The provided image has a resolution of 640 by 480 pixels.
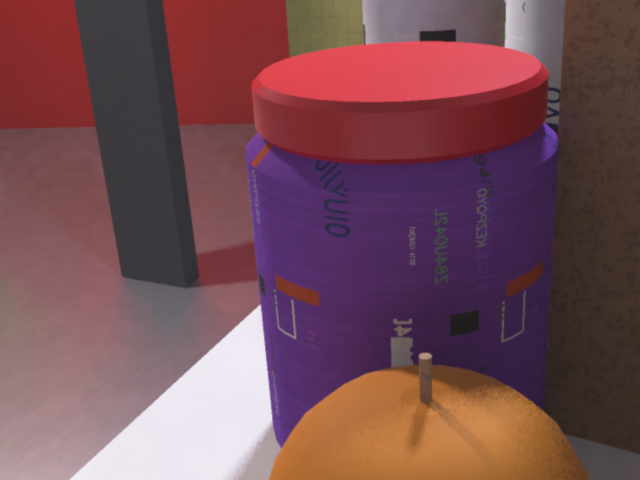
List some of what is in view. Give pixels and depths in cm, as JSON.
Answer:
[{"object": "jar", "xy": [401, 216], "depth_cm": 19.0}]

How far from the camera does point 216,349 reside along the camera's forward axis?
31.6 cm

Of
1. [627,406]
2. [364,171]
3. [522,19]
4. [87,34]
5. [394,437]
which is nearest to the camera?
[394,437]

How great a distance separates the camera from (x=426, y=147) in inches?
7.36

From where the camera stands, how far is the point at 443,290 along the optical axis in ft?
0.650

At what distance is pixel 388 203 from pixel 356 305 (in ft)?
0.094

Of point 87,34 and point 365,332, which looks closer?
point 365,332

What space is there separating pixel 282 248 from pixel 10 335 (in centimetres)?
190.8

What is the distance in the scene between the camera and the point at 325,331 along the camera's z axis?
210 mm

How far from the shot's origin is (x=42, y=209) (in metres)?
2.752

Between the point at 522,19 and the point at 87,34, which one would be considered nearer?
the point at 522,19

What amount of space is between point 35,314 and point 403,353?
1992 millimetres

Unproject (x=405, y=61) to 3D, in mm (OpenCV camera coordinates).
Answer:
(23, -49, 225)

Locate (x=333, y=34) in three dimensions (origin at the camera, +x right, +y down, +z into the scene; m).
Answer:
(0.032, -0.480, 1.913)

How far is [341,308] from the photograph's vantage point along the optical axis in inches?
8.04

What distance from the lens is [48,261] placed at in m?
2.349

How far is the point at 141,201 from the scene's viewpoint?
208.3cm

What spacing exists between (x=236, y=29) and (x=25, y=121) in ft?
3.612
